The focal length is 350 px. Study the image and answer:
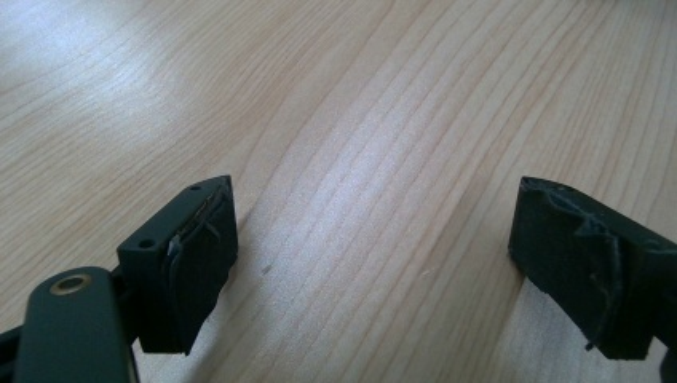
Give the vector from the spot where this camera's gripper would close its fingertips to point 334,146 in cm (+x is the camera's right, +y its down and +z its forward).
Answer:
(-1.1, -1.7, 0.5)

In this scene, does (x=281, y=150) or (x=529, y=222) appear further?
(x=281, y=150)

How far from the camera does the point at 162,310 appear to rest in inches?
2.53

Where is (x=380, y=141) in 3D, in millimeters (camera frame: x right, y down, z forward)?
(14, -17, 117)

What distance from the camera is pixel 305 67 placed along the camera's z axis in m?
0.132

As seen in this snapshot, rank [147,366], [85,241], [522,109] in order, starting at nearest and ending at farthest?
[147,366] < [85,241] < [522,109]

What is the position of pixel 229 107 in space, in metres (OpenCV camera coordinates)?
(-0.039, -0.030, 0.124)

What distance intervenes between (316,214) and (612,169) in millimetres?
97

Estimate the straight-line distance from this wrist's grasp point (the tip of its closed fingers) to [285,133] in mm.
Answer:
37

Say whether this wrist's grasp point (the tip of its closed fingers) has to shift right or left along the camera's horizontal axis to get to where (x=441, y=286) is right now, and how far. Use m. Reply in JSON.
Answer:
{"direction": "right", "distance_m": 0.019}

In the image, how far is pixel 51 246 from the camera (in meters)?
0.102

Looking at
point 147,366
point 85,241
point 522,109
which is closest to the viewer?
point 147,366

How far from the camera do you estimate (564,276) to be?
7.2cm

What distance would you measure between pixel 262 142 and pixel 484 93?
82 mm

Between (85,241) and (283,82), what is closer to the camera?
(85,241)

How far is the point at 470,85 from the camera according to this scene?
0.419 ft

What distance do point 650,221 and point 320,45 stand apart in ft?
0.414

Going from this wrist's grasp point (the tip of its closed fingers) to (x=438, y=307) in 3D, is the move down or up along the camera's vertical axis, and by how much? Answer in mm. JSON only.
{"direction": "down", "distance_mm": 29}

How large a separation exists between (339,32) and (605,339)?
0.130 meters

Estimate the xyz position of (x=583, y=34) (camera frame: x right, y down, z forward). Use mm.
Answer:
(99, -64, 139)

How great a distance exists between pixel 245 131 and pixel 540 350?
0.357 ft

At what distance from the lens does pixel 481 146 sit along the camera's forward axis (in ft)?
0.381

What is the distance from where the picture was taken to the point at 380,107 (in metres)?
0.124

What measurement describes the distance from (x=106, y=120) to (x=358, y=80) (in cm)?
9.2

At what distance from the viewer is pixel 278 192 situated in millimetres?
109

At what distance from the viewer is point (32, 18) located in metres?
0.147

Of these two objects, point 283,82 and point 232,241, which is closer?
point 232,241
